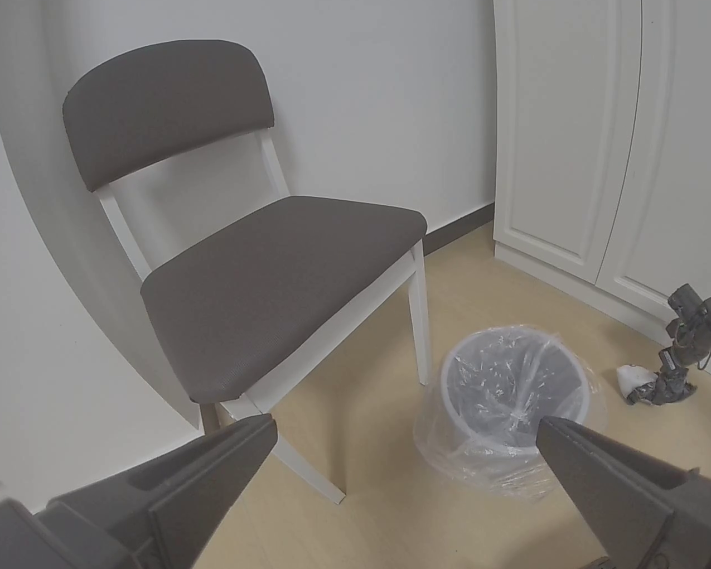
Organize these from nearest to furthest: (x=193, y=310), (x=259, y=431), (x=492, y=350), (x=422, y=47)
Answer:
(x=259, y=431) < (x=193, y=310) < (x=492, y=350) < (x=422, y=47)

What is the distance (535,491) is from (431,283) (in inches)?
29.77

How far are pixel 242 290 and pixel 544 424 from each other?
345 millimetres

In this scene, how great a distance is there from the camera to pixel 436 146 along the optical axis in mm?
930

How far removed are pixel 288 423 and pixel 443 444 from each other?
1.454 ft

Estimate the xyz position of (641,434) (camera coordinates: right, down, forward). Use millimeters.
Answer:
(613, 345, 396)

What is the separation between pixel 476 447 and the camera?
12.62 inches

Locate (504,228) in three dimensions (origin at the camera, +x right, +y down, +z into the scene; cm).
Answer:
(51.5, -19.7, 90.8)

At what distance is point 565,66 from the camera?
464 millimetres

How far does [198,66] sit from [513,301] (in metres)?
1.004

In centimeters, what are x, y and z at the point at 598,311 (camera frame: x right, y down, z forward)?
(74.9, 9.0, 69.9)

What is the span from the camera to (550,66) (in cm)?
49.7

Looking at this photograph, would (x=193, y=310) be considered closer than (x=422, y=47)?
Yes

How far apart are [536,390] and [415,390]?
309mm

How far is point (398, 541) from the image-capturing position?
414 mm

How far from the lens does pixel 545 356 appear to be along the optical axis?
410mm

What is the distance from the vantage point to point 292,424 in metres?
0.664

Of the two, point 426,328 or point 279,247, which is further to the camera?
point 426,328

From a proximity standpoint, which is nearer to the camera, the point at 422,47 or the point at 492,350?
the point at 492,350

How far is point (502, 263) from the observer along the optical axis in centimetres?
99.8

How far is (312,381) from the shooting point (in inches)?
29.86

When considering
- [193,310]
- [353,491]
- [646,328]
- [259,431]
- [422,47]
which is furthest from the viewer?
[422,47]

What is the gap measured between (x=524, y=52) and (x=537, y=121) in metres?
0.195
